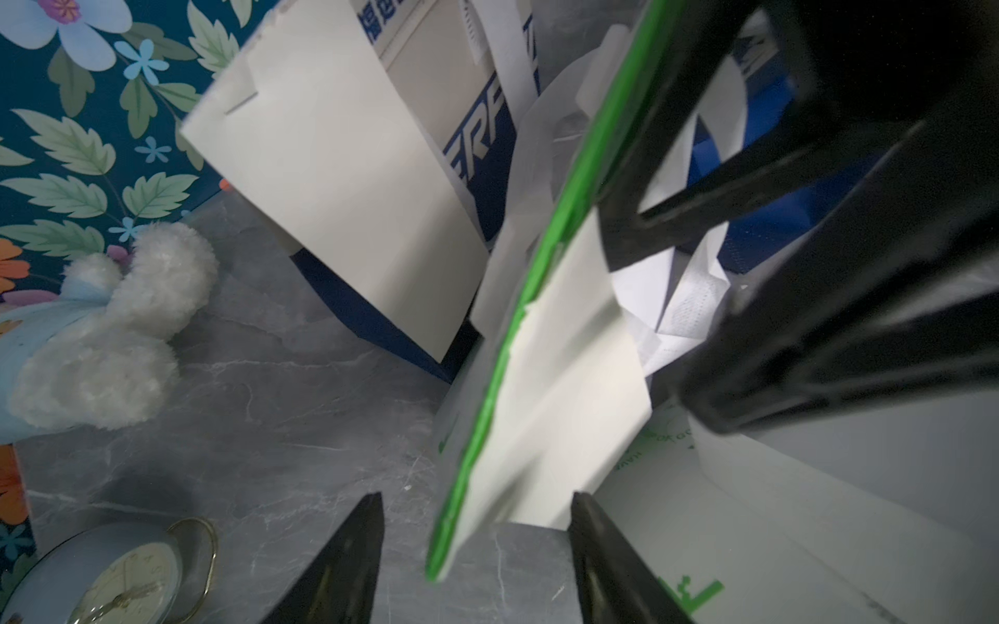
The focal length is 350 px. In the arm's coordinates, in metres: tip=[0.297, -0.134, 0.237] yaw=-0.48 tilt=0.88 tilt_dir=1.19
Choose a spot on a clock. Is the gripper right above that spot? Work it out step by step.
Clock: pixel (129, 577)
Going straight down, the gripper lands at: (513, 486)
Error right in the image ≈ -0.281 m
Error up in the image ≈ -0.057 m
Image right, in the arm's axes = (cos(yaw), sin(yaw)) = (cos(-0.48), sin(-0.48)) = (0.887, -0.462)
Image up, in the arm's axes = (-sin(yaw), cos(yaw)) = (0.462, 0.887)
Move = error right × image right + error up × image up = -0.281 × (0.887, -0.462) + (-0.057) × (0.462, 0.887) = (-0.276, 0.079) m
New position = tip + move = (0.297, -0.134) + (-0.276, 0.079) = (0.021, -0.055) m
Distance to move = √((-0.276)² + 0.079²) = 0.287 m
Lined up (within 0.02 m)? 0.287 ≥ 0.02, so no
